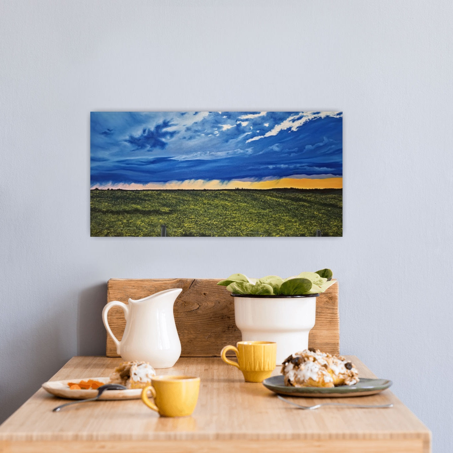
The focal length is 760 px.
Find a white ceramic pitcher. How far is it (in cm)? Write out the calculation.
Location: (148, 329)
Endpoints: (143, 298), (156, 367)
Span in pixels = sqrt((156 - 143)**2 + (367 - 298)**2) = 70 px
True span ~ 14.0 cm
Distance from the camera = focal length * true span / span in pixels = 760 * 14.0 / 70 = 152.0 cm
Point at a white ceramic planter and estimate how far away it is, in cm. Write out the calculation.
Location: (276, 320)
Endpoints: (234, 313), (311, 327)
Span in pixels = sqrt((311 - 234)**2 + (327 - 313)**2) = 78 px
True span ~ 15.6 cm
Distance from the camera = focal length * true span / span in pixels = 760 * 15.6 / 78 = 152.0 cm
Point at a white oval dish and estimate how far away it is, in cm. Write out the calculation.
Location: (89, 393)
Endpoints: (41, 386), (141, 395)
Span in pixels = sqrt((141 - 41)**2 + (395 - 386)**2) = 100 px
True span ~ 16.8 cm
Distance from the camera = focal length * true span / span in pixels = 760 * 16.8 / 100 = 127.7 cm
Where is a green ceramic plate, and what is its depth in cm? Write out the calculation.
Location: (331, 392)
Endpoints: (263, 384), (387, 388)
Span in pixels = sqrt((387 - 263)**2 + (388 - 384)**2) = 124 px
True span ~ 20.8 cm
Distance from the camera = focal length * true span / span in pixels = 760 * 20.8 / 124 = 127.5 cm
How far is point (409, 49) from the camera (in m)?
1.73
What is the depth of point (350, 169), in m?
1.72
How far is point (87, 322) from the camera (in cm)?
171.8
